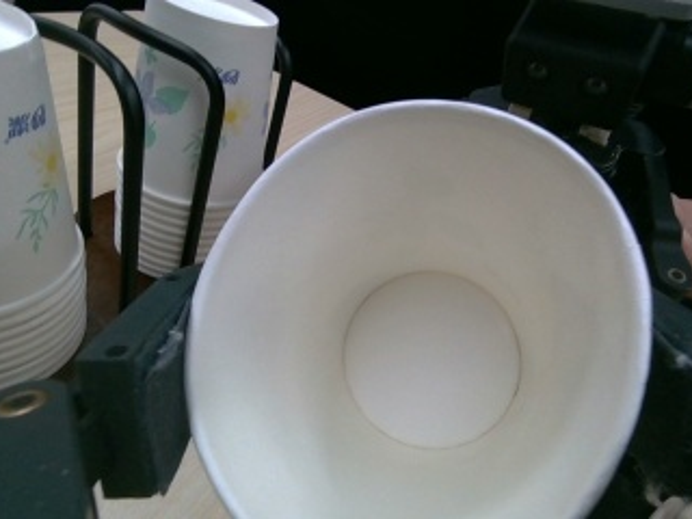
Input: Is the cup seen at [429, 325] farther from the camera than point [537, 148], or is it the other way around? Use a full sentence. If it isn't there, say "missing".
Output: Between the cup seen at [429, 325] and point [537, 148], the greater distance from the camera belongs to the cup seen at [429, 325].
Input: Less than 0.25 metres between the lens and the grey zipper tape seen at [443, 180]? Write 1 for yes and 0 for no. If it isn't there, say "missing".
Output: missing
